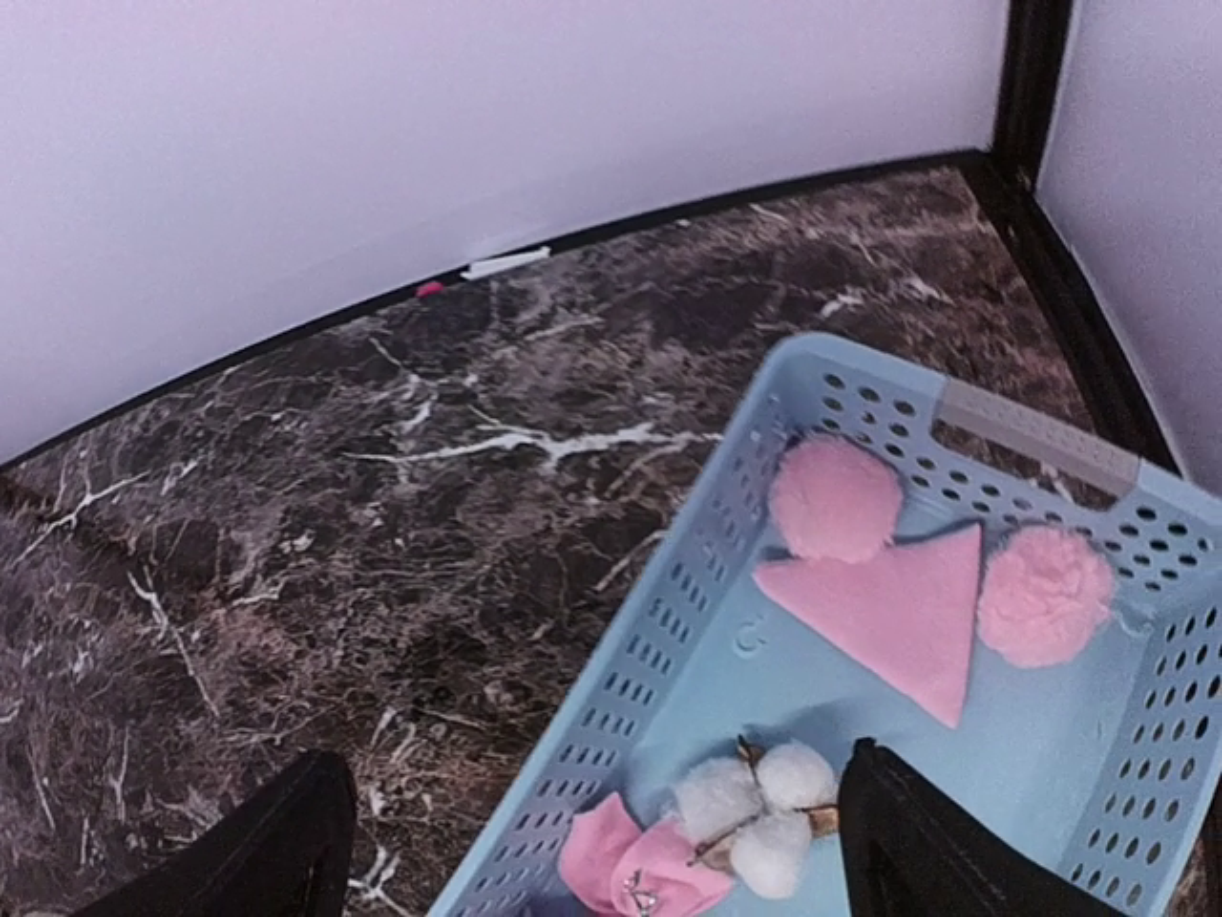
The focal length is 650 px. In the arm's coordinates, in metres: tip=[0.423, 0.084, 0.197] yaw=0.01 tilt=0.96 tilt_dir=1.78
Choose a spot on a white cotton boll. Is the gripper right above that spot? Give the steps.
White cotton boll: at (770, 849)
Where the gripper would land: (715, 779)
Offset right in the picture ≈ 0.021 m
Offset up in the picture ≈ -0.028 m
Picture right, in the arm's axes = (cos(yaw), sin(yaw)) = (cos(0.01), sin(0.01)) = (1.000, 0.010)
Picture up, in the arm's axes = (-sin(yaw), cos(yaw)) = (-0.010, 1.000)
Move = offset right × picture right + offset up × picture up = 0.021 × (1.000, 0.010) + (-0.028) × (-0.010, 1.000) = (0.021, -0.028) m
Goal = tip + move = (0.423, 0.084) + (0.021, -0.028) = (0.444, 0.056) m
Distance to move = √(0.021² + (-0.028)²) = 0.035 m
Lined up (within 0.02 m)? 0.035 ≥ 0.02, so no
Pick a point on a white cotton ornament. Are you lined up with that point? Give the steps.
White cotton ornament: at (718, 797)
Where the gripper would land: (715, 779)
Offset right in the picture ≈ 0.001 m
Offset up in the picture ≈ -0.008 m
Picture right, in the arm's axes = (cos(yaw), sin(yaw)) = (cos(0.01), sin(0.01)) = (1.000, 0.010)
Picture up, in the arm's axes = (-sin(yaw), cos(yaw)) = (-0.010, 1.000)
Move = offset right × picture right + offset up × picture up = 0.001 × (1.000, 0.010) + (-0.008) × (-0.010, 1.000) = (0.001, -0.008) m
Goal = tip + move = (0.423, 0.084) + (0.001, -0.008) = (0.424, 0.076) m
Distance to move = √(0.001² + (-0.008)²) = 0.008 m
Lined up (within 0.02 m)? 0.008 < 0.02, so yes
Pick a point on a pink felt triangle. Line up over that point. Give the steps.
Pink felt triangle: at (898, 610)
Where the gripper would land: (715, 779)
Offset right in the picture ≈ 0.081 m
Offset up in the picture ≈ 0.062 m
Picture right, in the arm's axes = (cos(yaw), sin(yaw)) = (cos(0.01), sin(0.01)) = (1.000, 0.010)
Picture up, in the arm's axes = (-sin(yaw), cos(yaw)) = (-0.010, 1.000)
Move = offset right × picture right + offset up × picture up = 0.081 × (1.000, 0.010) + 0.062 × (-0.010, 1.000) = (0.080, 0.063) m
Goal = tip + move = (0.423, 0.084) + (0.080, 0.063) = (0.503, 0.147) m
Distance to move = √(0.080² + 0.063²) = 0.102 m
Lined up to begin with (within 0.02 m)? 0.102 ≥ 0.02, so no
